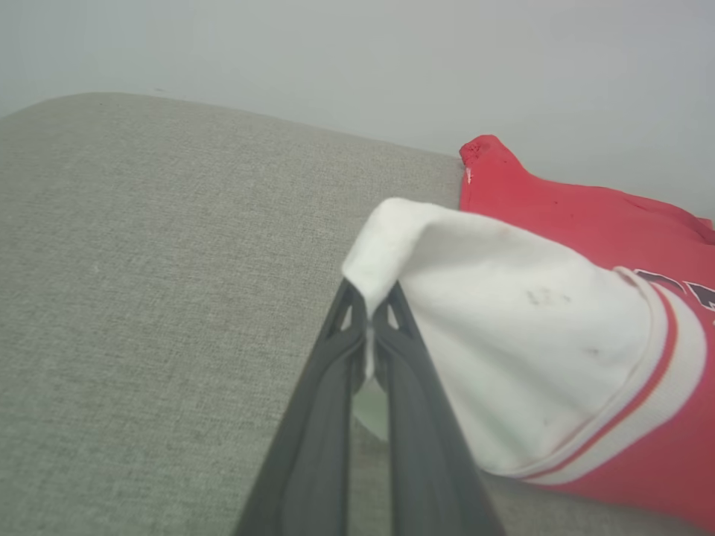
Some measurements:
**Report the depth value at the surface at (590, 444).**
The depth is 11.2cm.

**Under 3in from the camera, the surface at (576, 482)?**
No

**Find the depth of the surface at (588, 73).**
Looks like 46.0cm.

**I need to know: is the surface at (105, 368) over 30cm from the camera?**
No

